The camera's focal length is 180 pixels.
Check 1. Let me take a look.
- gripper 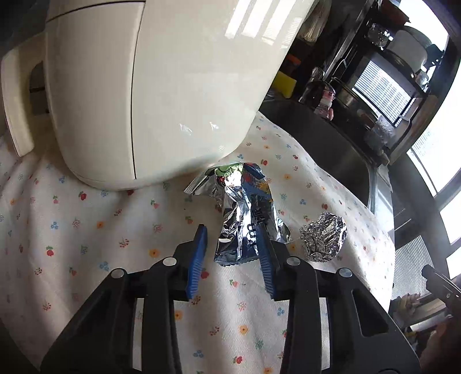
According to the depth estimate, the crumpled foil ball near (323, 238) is 128 mm from the camera.
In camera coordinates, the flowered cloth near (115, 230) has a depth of 105 mm.
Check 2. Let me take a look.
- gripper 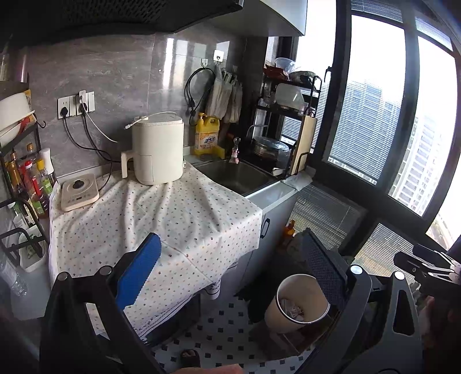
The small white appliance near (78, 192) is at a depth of 490 mm.
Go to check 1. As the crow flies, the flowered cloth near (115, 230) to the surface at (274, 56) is 172 mm.
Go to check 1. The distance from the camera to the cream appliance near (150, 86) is 66 mm.
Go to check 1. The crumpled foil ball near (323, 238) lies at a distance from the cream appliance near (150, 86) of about 157 mm.
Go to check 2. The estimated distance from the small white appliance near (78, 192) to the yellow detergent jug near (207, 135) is 709 mm.
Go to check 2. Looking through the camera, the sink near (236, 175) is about 1010 mm away.
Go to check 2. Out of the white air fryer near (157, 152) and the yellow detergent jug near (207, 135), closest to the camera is the white air fryer.
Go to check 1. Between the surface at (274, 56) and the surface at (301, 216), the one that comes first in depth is the surface at (274, 56).
